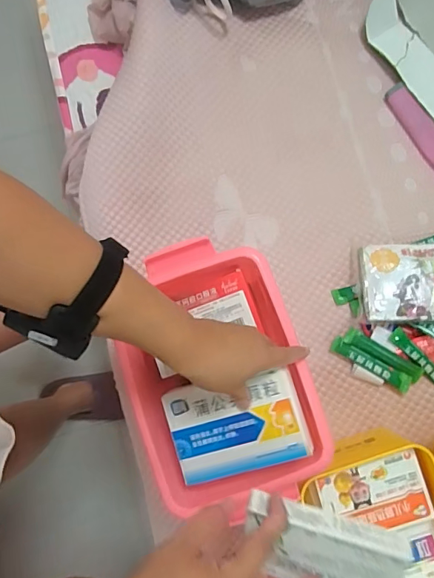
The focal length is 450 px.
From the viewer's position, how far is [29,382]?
1168 millimetres

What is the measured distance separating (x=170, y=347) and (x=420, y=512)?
37.7 centimetres

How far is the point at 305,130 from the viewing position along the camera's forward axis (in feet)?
2.255

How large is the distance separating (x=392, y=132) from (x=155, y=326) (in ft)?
1.734

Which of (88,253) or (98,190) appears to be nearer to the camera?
(88,253)

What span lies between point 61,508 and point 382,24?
4.033ft

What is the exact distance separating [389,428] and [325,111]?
490mm

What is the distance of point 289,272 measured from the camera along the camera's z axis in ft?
2.213

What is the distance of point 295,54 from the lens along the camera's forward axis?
0.707m

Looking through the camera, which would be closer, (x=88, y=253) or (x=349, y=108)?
(x=88, y=253)

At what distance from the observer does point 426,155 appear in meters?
0.666

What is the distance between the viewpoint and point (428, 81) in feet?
2.194

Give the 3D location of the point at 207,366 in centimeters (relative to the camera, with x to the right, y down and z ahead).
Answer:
(-0.7, 6.6, 39.0)

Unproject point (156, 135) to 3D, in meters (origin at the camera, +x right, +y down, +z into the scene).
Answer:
(-0.093, -0.237, 0.675)

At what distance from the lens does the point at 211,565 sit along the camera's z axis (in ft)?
1.127

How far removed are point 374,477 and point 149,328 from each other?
1.151 ft

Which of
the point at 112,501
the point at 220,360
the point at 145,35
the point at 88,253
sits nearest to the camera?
the point at 88,253

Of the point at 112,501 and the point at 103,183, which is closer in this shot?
the point at 103,183

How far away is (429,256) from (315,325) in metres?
0.190

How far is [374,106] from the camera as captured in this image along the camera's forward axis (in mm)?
682

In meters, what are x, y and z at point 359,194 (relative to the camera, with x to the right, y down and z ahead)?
(0.222, -0.148, 0.672)

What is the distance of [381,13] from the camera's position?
0.680 meters

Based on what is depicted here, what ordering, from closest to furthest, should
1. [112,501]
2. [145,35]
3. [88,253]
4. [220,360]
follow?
1. [88,253]
2. [220,360]
3. [145,35]
4. [112,501]
